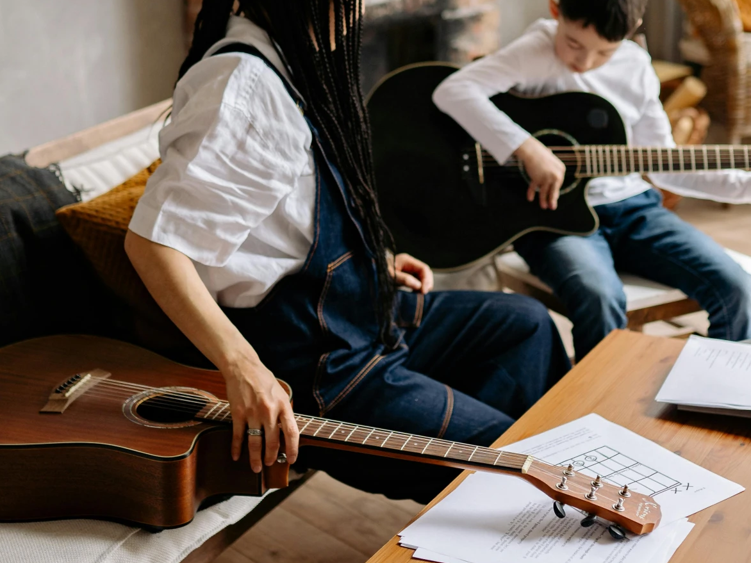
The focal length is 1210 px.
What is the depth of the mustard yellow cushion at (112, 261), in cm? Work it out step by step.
Edges: (140, 170), (173, 352)
True size ≈ 26.2 cm
Size in the image = sqrt((173 - 140)^2 + (352 - 170)^2) = 185 px
Distance = focal length * true size / size in the image = 1210 * 26.2 / 185 = 171.4 cm
